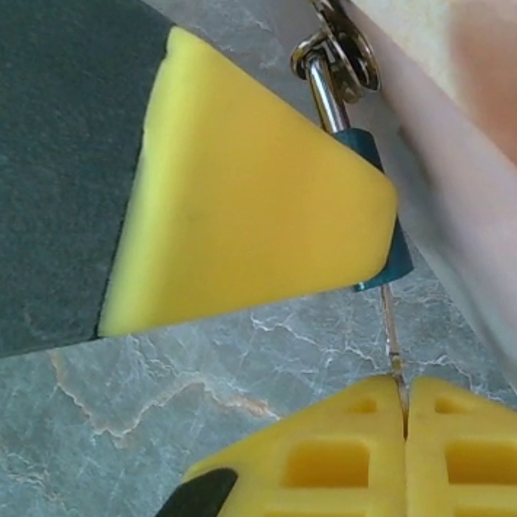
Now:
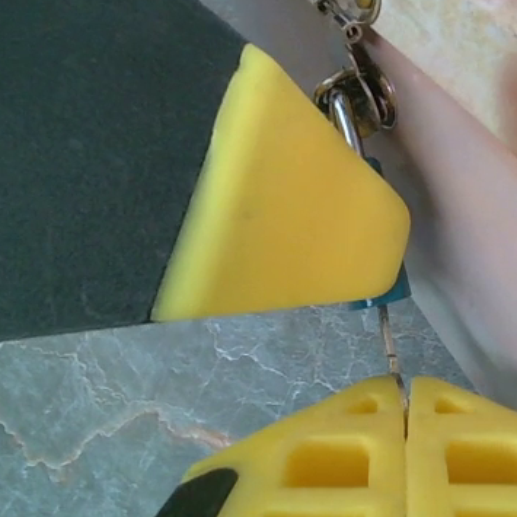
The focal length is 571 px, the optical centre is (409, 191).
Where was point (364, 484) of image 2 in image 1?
moved
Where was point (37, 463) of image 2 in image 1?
[103, 432]
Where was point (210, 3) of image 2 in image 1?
out of view
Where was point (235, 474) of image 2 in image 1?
on the gripper
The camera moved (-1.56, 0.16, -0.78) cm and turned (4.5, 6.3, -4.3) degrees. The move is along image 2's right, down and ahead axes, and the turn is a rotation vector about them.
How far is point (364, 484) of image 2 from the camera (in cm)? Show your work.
In image 1: it moved, so can't triangulate
Depth ≈ 7.3 cm
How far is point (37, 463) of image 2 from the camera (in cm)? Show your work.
In image 1: (103, 432)
Lens distortion: too large to triangulate
Depth ≈ 22.2 cm
